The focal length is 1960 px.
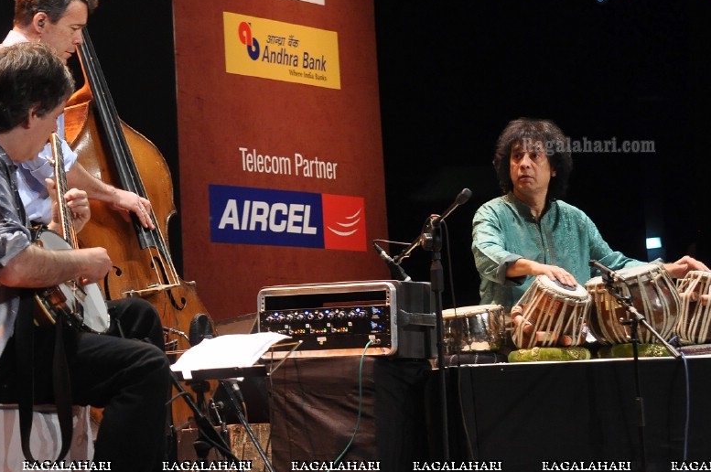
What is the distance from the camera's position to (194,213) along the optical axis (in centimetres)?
1086

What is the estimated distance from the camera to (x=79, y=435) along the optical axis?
537cm

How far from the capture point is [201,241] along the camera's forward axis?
35.7 feet

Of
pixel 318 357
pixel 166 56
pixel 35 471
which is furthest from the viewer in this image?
pixel 166 56

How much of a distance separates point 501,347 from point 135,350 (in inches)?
146

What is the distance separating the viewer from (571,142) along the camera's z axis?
1321 centimetres

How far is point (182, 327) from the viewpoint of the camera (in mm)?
7806

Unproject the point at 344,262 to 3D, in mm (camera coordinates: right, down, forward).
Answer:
(-68, 162, 12155)

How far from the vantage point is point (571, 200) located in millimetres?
13637

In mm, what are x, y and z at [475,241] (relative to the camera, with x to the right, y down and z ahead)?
(555, 28, 9082)

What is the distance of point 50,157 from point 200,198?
4344 mm

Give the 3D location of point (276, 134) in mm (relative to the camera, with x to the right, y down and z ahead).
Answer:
(-473, -608, 11793)

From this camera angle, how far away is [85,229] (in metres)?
7.45

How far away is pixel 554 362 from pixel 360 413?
882mm

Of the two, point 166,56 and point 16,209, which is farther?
point 166,56

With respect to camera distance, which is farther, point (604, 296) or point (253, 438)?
point (604, 296)

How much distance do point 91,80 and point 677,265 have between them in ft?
9.18

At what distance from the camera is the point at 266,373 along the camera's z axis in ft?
15.9

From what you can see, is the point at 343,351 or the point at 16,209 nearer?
the point at 16,209

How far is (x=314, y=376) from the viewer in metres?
7.64

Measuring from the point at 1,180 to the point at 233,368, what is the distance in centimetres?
82

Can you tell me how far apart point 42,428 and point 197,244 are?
5707 millimetres

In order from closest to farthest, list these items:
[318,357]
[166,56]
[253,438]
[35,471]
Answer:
[35,471] → [253,438] → [318,357] → [166,56]
